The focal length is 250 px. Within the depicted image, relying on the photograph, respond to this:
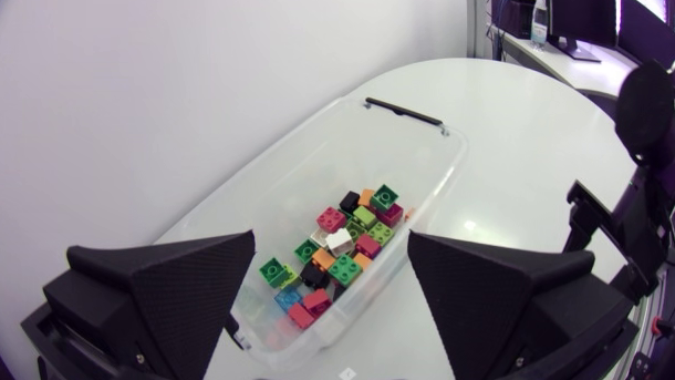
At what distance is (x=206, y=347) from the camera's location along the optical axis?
64 millimetres

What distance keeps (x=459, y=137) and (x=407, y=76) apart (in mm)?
552

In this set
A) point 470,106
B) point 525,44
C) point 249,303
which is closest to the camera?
point 249,303

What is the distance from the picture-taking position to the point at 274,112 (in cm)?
56.8

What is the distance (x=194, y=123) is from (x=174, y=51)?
15.5 centimetres

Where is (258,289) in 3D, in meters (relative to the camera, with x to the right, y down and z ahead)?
(-0.110, 0.142, 0.323)

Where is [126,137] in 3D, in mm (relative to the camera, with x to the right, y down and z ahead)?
(-395, -90, 340)

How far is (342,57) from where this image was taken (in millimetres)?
627

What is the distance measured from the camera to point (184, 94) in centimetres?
39.4

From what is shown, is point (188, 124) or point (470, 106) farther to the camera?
point (470, 106)

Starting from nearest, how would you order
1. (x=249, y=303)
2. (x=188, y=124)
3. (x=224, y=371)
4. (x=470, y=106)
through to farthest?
(x=249, y=303), (x=224, y=371), (x=188, y=124), (x=470, y=106)

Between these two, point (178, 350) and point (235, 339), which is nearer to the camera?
point (178, 350)

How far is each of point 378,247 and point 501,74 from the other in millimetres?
722

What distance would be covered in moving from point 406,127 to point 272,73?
1.223 ft

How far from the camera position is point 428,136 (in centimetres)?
27.1

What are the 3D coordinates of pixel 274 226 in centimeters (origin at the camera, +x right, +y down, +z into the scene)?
(-8.3, 4.9, 32.4)

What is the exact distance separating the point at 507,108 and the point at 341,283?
0.590 m

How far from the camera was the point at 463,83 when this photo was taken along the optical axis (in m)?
0.623

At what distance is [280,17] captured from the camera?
448mm

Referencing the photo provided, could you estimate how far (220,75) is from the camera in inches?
16.91

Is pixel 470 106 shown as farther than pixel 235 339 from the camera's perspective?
Yes

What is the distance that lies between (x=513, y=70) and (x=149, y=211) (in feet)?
3.760

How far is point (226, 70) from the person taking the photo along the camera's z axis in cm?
43.2
